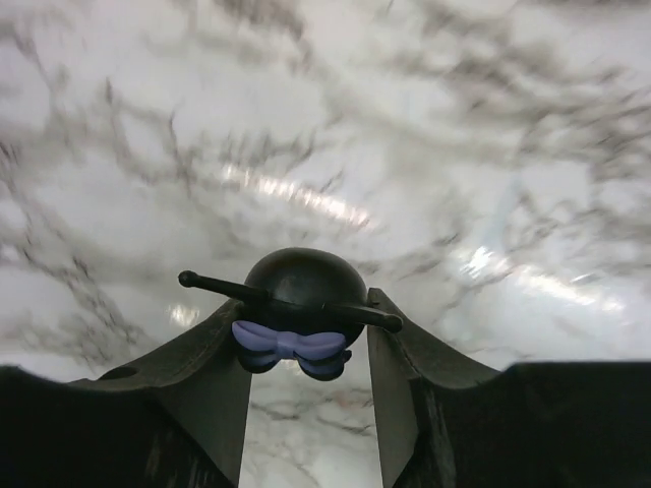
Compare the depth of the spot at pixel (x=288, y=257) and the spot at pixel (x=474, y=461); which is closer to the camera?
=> Pretty sure it's the spot at pixel (x=474, y=461).
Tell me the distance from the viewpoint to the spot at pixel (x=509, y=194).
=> The spot at pixel (x=509, y=194) sits about 23.4 centimeters away.
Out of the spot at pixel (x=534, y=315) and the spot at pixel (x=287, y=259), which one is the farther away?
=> The spot at pixel (x=534, y=315) is more distant.
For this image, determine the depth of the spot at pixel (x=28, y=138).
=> Estimated at 27.0 centimeters.
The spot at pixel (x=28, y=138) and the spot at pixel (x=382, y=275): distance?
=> Just about 25.6 centimeters.
